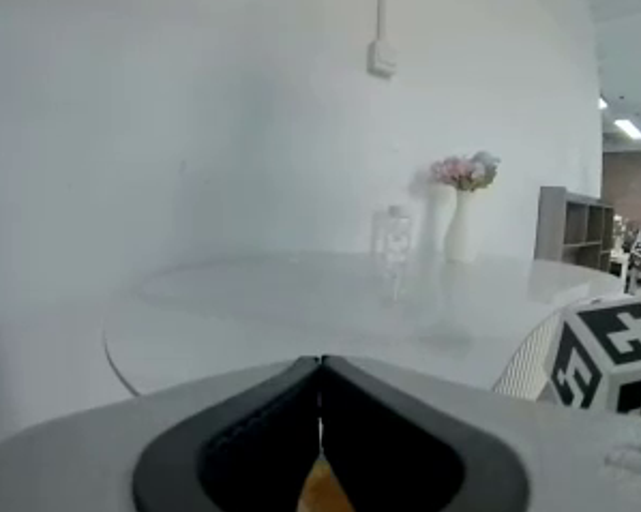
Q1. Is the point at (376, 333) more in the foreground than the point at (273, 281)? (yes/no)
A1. yes

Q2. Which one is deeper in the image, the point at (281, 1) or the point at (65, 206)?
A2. the point at (281, 1)

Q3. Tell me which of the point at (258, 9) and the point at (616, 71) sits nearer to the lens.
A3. the point at (258, 9)

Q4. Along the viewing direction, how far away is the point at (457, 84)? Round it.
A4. 100 cm

